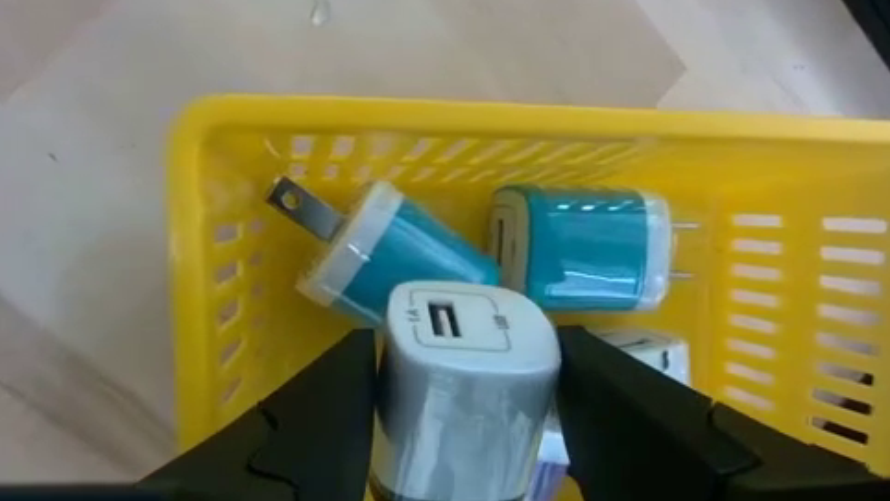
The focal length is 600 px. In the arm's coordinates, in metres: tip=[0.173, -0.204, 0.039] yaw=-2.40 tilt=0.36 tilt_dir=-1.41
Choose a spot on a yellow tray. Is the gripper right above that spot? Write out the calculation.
Yellow tray: at (813, 311)
Where the gripper would land: (480, 359)
Gap right in the picture ≈ 0.097 m
Gap up in the picture ≈ 0.002 m
Picture right, in the arm's axes = (cos(yaw), sin(yaw)) = (cos(-2.40), sin(-2.40)) = (-0.737, -0.675)
Picture up, in the arm's axes = (-sin(yaw), cos(yaw)) = (0.675, -0.737)
Move = gap right × picture right + gap up × picture up = 0.097 × (-0.737, -0.675) + 0.002 × (0.675, -0.737) = (-0.070, -0.067) m
Goal = tip + move = (0.173, -0.204) + (-0.070, -0.067) = (0.103, -0.271) m
Length of the move = √((-0.070)² + (-0.067)²) = 0.097 m
Lined up (within 0.02 m)? 0.097 ≥ 0.02, so no
